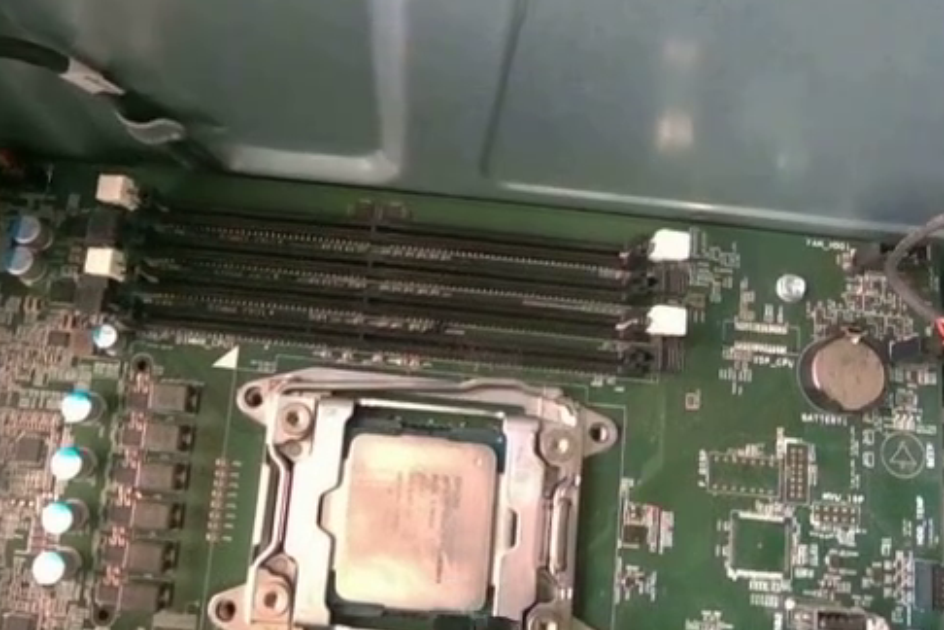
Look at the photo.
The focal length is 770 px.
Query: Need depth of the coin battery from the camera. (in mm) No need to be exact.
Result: About 207 mm
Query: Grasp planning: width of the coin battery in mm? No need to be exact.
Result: About 23 mm
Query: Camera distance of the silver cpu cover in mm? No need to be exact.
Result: About 198 mm
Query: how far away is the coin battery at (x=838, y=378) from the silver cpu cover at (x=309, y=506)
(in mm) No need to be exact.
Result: About 145 mm
